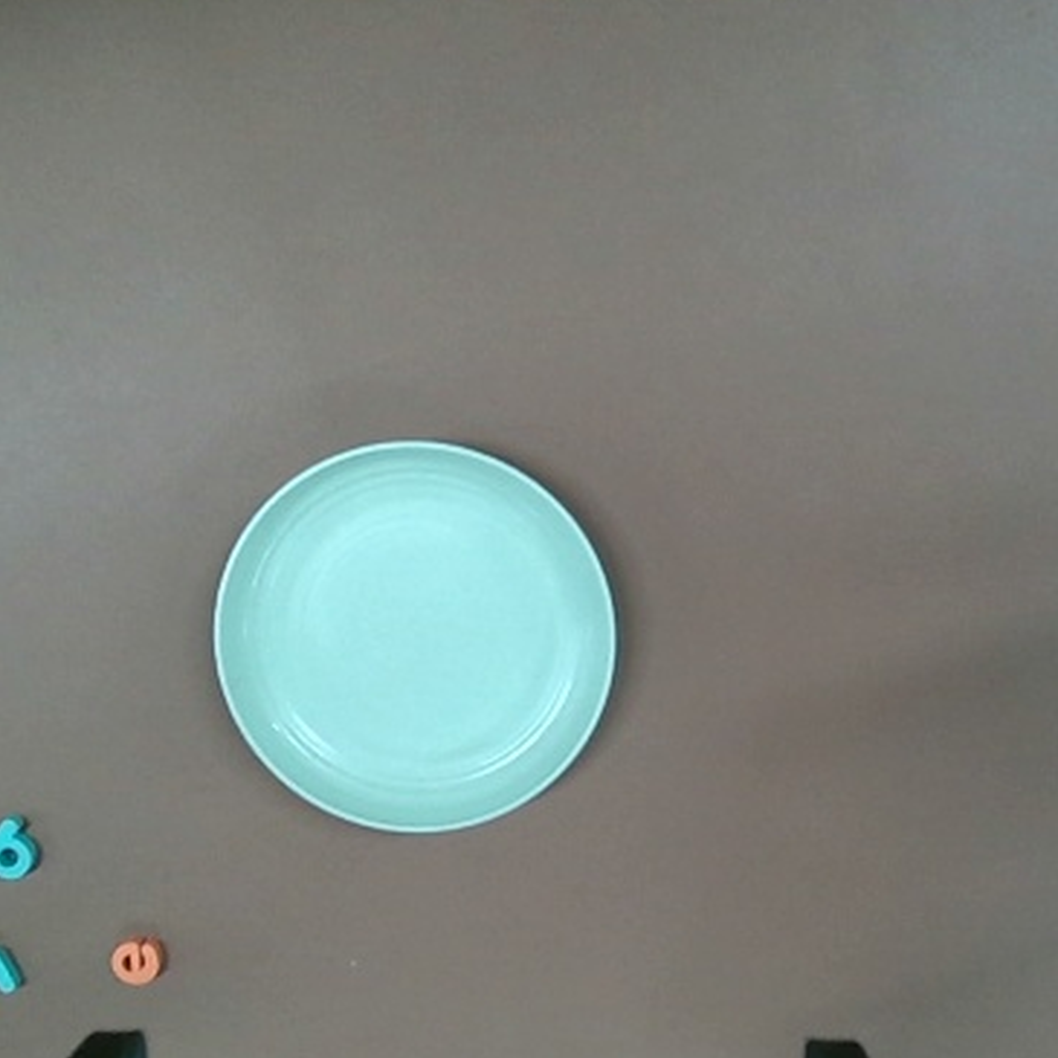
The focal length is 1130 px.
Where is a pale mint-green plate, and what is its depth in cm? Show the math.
Location: (415, 630)
Endpoints: (215, 636), (613, 636)
Span in pixels = 613 − 215 = 398 px
Real span ≈ 19.8 cm
Depth = focal length × real span ÷ span in pixels = 1130 × 19.8 ÷ 398 = 56.2 cm
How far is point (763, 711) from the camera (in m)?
0.594
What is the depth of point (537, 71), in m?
0.525
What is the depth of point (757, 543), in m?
0.575
